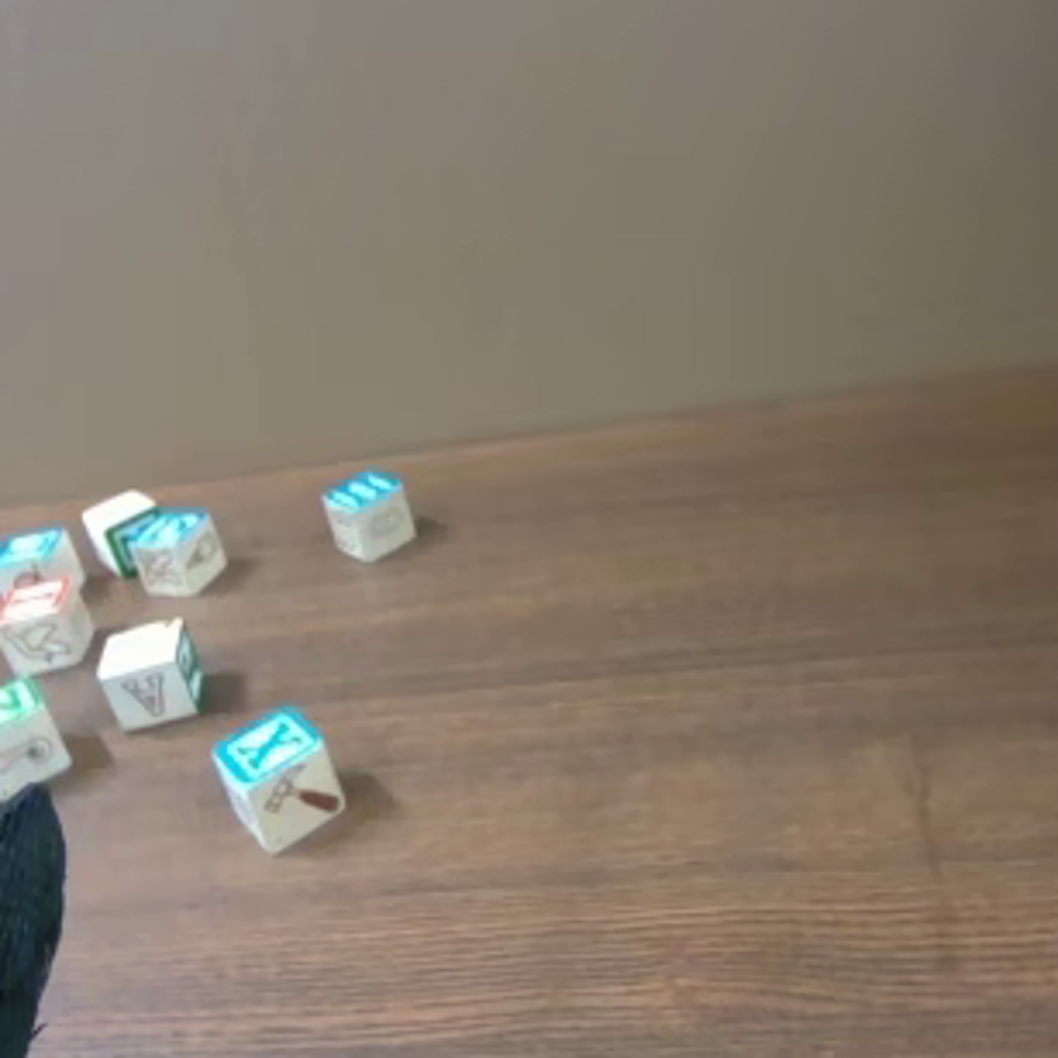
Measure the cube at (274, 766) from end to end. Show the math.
Actual size ≈ 4.0 cm
Edge pixels: (253, 723), (307, 831)
Apparent size = √((307 - 253)² + (831 - 723)²) = 121 px
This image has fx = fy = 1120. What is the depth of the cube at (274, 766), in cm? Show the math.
Distance from the camera = focal length · actual size / apparent size = 1120 · 4.0 / 121 = 37.0 cm
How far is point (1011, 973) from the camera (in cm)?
28.4
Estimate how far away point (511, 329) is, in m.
0.619
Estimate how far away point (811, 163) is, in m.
0.575
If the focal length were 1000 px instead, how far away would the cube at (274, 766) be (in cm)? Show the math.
Distance from the camera = focal length · actual size / apparent size = 1000 · 4.0 / 121 = 33.1 cm
